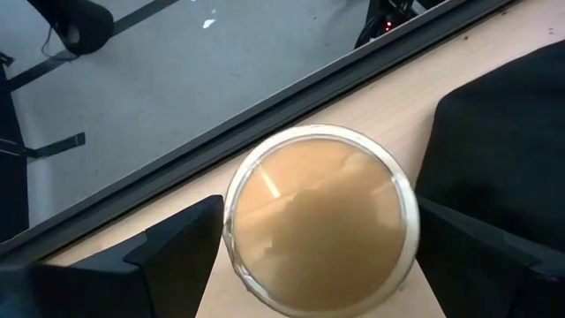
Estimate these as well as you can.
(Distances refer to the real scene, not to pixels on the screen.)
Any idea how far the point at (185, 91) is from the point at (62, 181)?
Around 0.651 meters.

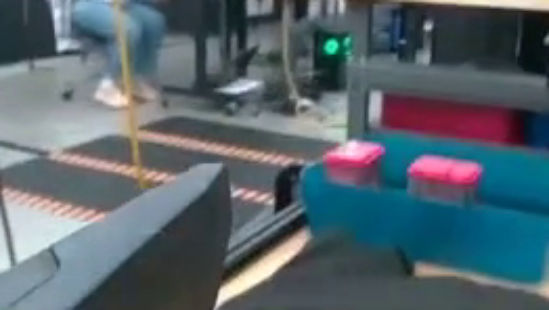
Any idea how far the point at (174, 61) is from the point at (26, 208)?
Around 2.768 meters.

